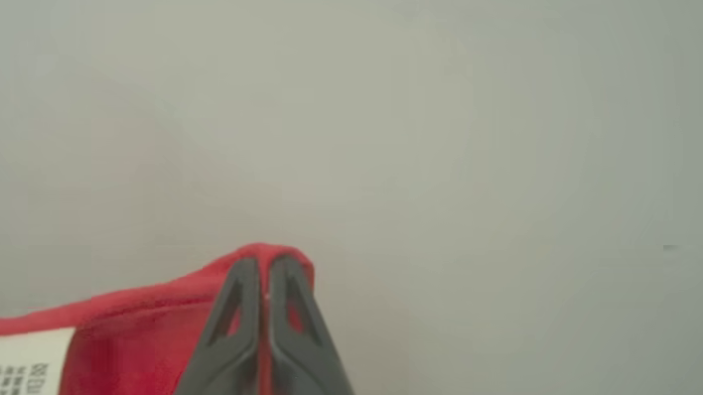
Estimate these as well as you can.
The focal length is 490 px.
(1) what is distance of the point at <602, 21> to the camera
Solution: Roughly 34.6 cm
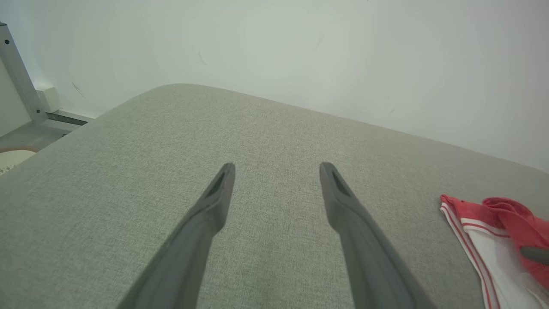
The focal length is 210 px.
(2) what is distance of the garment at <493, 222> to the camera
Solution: Roughly 22.9 cm
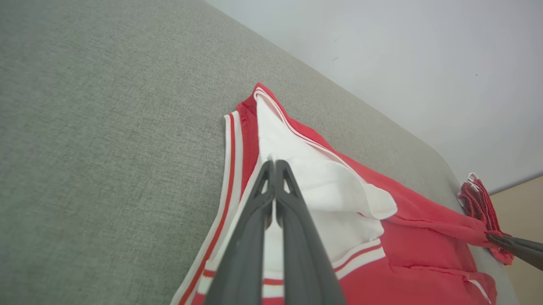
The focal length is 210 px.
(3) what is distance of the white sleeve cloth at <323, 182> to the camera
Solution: Roughly 18.6 cm
